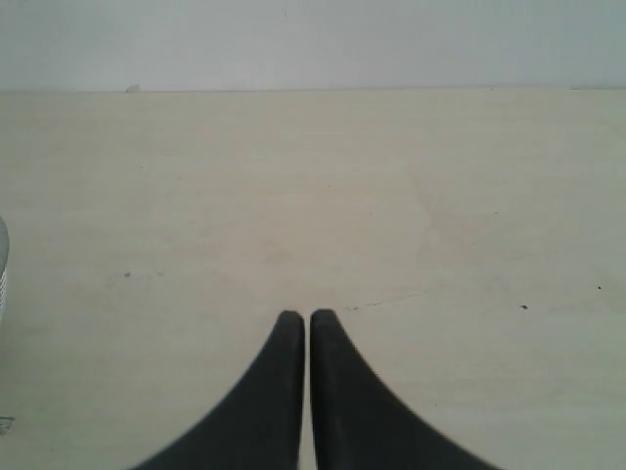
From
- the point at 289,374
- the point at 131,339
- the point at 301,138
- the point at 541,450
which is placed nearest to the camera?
the point at 289,374

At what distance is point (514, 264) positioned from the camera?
1.257 feet

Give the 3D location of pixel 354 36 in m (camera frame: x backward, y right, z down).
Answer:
(-0.617, 0.055, -0.226)

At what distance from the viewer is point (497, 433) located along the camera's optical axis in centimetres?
27.2

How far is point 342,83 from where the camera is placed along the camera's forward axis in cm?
65.6

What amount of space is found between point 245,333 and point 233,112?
35.3 centimetres

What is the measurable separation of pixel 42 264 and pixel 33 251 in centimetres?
2.2

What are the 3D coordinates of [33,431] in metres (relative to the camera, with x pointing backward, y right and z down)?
(-0.273, -0.156, 0.122)

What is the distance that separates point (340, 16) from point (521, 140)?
0.263 meters

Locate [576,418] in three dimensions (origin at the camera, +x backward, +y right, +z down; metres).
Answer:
(-0.280, 0.152, 0.117)

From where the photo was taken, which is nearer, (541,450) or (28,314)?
(541,450)

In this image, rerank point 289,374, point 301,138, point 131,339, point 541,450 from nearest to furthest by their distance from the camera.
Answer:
point 289,374, point 541,450, point 131,339, point 301,138

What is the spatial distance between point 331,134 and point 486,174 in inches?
6.98

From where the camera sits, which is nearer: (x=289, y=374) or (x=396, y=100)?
(x=289, y=374)

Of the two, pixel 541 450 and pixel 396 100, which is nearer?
pixel 541 450

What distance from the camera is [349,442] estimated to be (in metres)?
0.065

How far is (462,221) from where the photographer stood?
1.404 ft

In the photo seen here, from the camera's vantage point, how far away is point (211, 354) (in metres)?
0.313

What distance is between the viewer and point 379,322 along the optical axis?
0.335 metres

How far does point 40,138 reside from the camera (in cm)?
55.0

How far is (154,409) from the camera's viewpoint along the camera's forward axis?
0.929 feet

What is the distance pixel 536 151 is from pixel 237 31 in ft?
1.260

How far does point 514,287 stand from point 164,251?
27.5 cm
